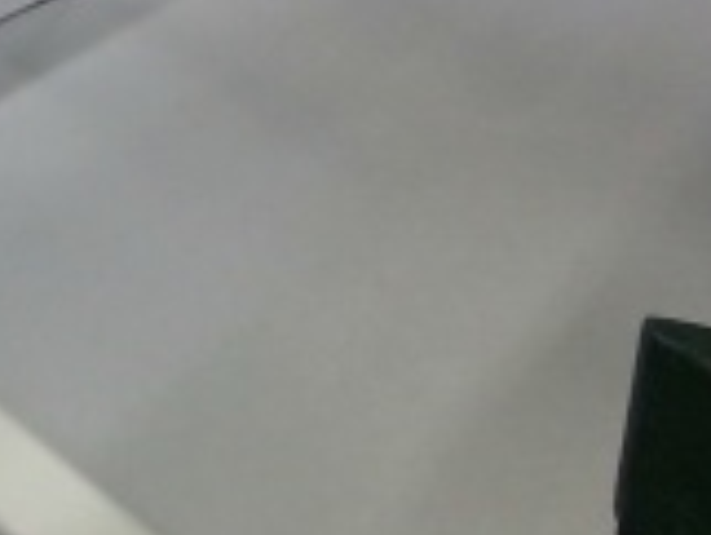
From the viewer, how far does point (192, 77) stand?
0.907 ft

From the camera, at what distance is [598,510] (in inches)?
8.78

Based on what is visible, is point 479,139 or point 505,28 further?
point 505,28

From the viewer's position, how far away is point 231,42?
29.2 cm

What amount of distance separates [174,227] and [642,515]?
0.533ft

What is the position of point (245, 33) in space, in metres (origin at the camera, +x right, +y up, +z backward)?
(-0.035, 0.072, -0.297)

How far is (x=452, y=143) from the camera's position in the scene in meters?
0.289

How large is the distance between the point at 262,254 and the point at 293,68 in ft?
0.247

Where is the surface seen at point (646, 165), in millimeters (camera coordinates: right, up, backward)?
(85, 30, -307)

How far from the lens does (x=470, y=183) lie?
0.920 ft

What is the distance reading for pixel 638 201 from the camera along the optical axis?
11.65 inches

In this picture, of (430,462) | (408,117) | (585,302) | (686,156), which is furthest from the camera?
(686,156)

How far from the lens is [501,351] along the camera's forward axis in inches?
9.61

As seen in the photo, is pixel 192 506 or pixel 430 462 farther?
pixel 430 462

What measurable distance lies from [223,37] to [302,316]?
104 millimetres

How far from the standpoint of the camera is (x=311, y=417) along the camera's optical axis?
216mm

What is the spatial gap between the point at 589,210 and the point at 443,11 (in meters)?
0.090

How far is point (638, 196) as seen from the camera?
29.7cm

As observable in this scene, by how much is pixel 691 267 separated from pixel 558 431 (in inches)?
3.01

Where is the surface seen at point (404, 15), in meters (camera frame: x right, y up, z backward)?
(0.014, 0.082, -0.324)

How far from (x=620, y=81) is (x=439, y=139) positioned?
0.253ft

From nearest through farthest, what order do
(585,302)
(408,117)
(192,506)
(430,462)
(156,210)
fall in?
(192,506), (430,462), (156,210), (585,302), (408,117)
